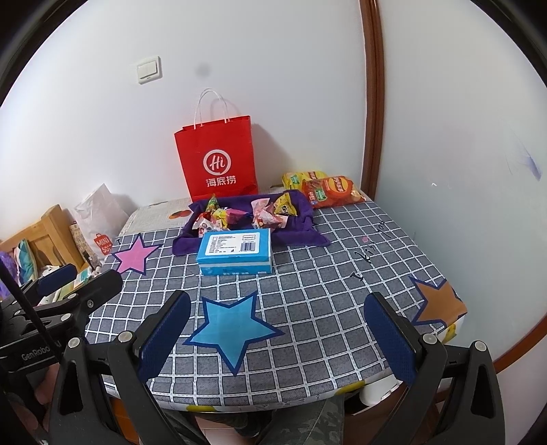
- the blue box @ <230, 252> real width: 9.7 cm
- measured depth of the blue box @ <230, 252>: 42.0 cm
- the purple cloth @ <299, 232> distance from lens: 49.3 cm
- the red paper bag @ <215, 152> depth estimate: 57.0 cm
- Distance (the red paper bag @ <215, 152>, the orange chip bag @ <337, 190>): 39.0 cm
